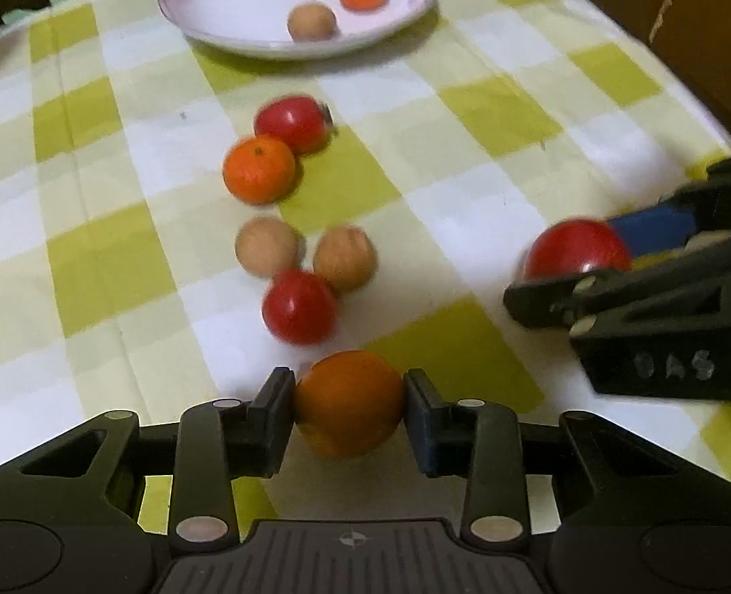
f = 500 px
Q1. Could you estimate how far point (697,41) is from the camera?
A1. Roughly 54.6 cm.

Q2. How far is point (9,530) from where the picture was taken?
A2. Roughly 5.2 cm.

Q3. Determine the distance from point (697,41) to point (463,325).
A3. Roughly 68.6 cm.

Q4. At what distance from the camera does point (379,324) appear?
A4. Roughly 20.1 cm.

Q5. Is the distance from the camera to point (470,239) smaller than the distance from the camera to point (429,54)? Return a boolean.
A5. True

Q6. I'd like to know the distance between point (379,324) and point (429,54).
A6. Roughly 18.5 cm.

